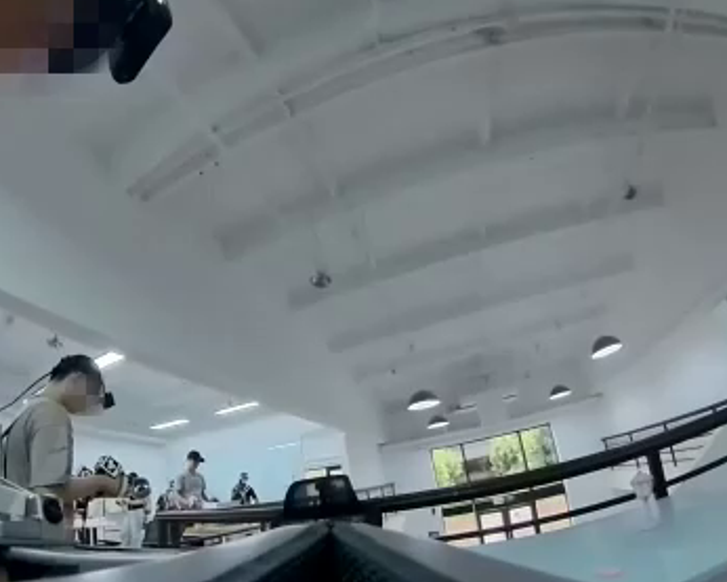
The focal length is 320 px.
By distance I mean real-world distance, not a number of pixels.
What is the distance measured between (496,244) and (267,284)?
117.32 inches

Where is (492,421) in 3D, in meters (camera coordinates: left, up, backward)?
(-2.929, -2.773, -6.436)

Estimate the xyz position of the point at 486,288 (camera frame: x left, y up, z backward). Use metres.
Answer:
(-1.998, 0.075, -5.119)

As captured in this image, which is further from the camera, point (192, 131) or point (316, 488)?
point (192, 131)

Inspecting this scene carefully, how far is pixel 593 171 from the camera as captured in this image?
3316 millimetres

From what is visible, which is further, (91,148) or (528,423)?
(528,423)

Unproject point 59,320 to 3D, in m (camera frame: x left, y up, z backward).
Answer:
(1.826, -0.084, -1.447)

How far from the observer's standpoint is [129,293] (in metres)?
1.994

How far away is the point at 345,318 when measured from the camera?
513.6cm

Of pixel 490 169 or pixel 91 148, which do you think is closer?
pixel 91 148

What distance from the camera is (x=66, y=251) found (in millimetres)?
1569

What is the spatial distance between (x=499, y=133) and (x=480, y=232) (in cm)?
144.3

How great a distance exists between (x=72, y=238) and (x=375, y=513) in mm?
2428

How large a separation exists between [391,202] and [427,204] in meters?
0.416

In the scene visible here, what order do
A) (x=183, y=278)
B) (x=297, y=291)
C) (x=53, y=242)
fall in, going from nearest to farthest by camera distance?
(x=53, y=242), (x=183, y=278), (x=297, y=291)

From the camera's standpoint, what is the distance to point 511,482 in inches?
47.54

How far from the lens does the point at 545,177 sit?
132.76 inches

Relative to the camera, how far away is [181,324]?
2.444 m

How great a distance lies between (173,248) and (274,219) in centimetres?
103.4

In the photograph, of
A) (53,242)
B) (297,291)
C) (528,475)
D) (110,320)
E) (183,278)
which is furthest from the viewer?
(297,291)

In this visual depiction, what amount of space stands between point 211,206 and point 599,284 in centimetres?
616.1

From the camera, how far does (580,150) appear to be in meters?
3.056

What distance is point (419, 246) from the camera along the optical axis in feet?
13.528
